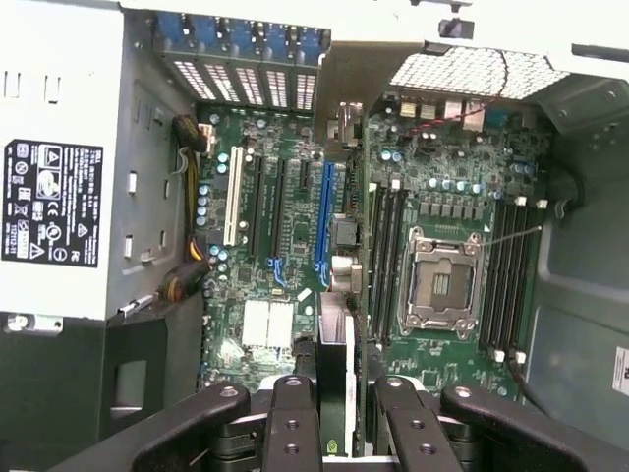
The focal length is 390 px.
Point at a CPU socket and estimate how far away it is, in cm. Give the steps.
Pixel: (442, 270)
Endpoints: (436, 329), (445, 240)
Apparent size = sqrt((445 - 436)^2 + (329 - 240)^2) = 89 px
Actual size ≈ 8.3 cm
Distance = focal length * actual size / apparent size = 390 * 8.3 / 89 = 36.4 cm
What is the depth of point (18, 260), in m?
0.203
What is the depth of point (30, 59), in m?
0.197
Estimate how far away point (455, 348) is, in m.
0.366
